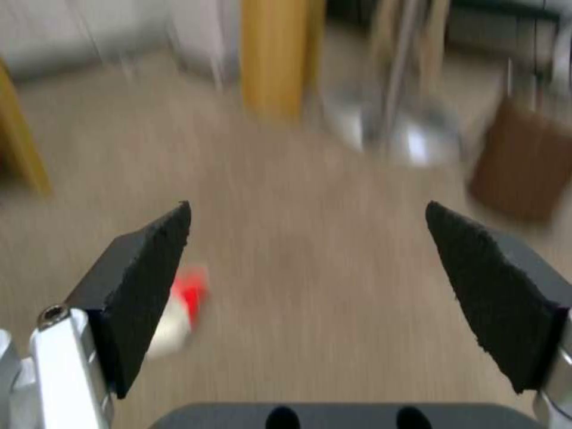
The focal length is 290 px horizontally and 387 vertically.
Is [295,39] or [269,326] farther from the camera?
[295,39]

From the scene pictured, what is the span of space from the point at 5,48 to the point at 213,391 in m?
1.30

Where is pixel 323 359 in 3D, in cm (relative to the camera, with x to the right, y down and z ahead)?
(6.4, 19.7, 52.0)

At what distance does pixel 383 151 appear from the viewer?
41.04 inches

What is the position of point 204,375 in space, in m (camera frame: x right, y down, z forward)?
(-0.141, 0.204, 0.484)

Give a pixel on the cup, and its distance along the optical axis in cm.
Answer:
(178, 309), 50.8 cm

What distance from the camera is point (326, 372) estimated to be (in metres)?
0.51

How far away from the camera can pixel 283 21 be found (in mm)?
955

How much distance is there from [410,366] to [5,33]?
1.55m

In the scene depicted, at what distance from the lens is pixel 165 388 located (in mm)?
465

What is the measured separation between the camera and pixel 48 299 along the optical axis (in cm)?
54.3

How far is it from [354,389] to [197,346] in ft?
0.92

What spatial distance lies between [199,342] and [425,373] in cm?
40.9

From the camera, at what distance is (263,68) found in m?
1.05

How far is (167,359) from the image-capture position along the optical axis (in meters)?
0.50

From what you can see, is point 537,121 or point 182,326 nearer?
point 182,326

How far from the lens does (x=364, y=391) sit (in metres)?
0.49
